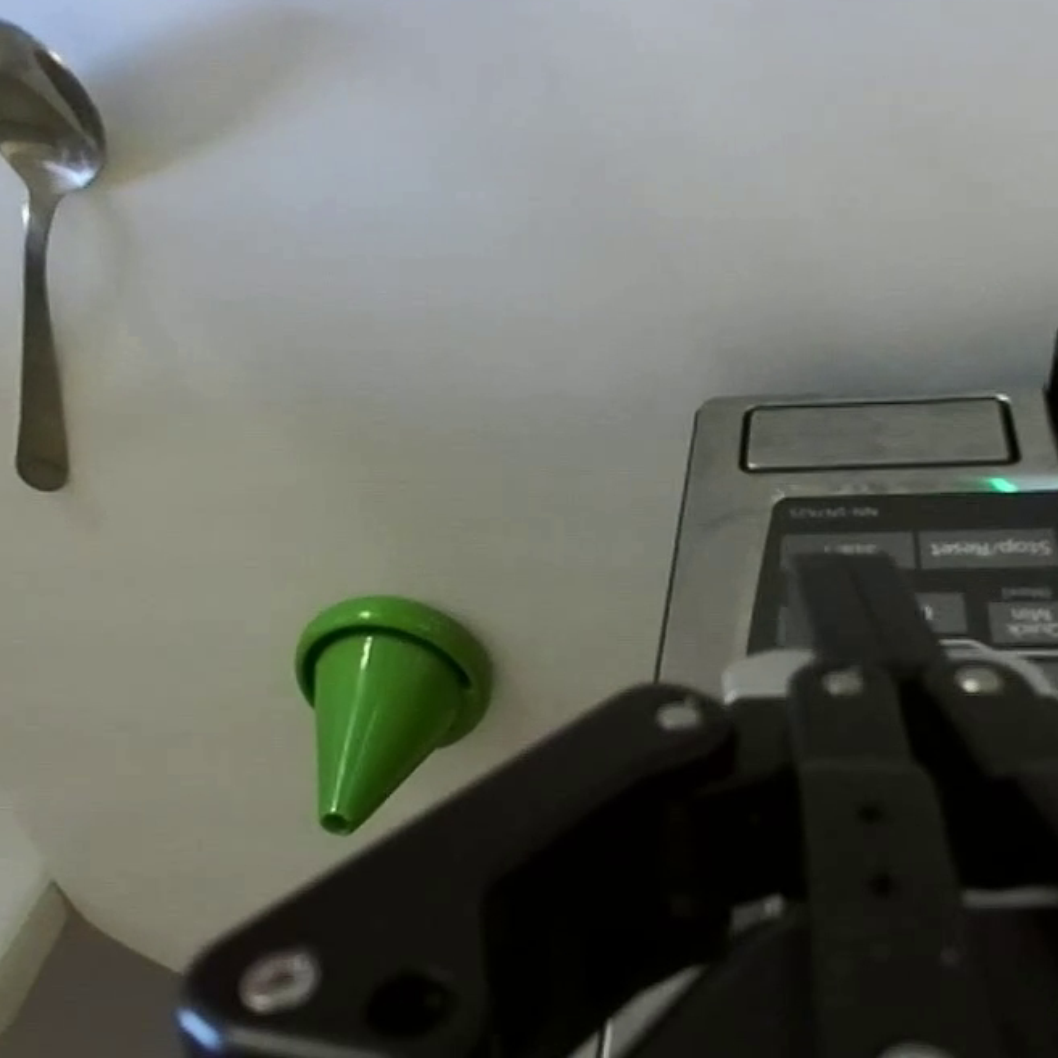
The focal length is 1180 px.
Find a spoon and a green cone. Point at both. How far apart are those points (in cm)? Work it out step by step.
Spoon: at (39, 268), depth: about 34.0 cm
Green cone: at (385, 704), depth: about 38.9 cm
Difference in the image plane: about 16.2 cm
Depth difference = 38.9 - 34.0 = 4.9 cm
Distance = sqrt(difference in the image plane^2 + depth difference^2) = sqrt(16.2^2 + 4.9^2) = 16.9 cm
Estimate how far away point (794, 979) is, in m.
0.086
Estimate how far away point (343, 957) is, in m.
0.087
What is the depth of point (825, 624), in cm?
14.4
